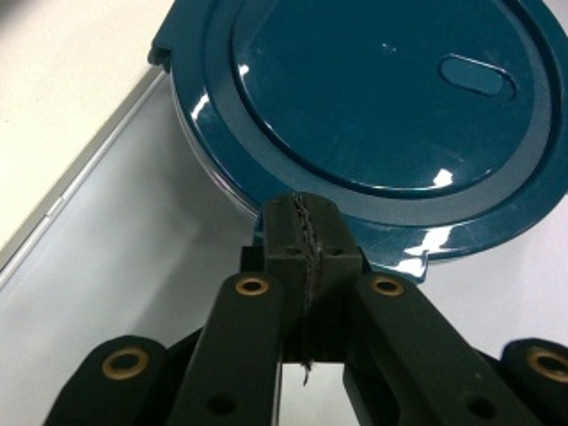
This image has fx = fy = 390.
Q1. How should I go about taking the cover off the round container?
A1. Unclip the side tabs, then lift.

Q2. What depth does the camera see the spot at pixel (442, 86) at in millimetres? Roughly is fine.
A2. 146 mm

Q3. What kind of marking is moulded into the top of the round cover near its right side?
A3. There is an elongated oval outline with rounded ends.

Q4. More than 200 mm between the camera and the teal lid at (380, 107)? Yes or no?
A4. no

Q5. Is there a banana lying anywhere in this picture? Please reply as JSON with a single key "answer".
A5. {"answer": "no"}

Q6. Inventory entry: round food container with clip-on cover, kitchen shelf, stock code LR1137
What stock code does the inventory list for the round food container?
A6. The stock code listed is LR1137.

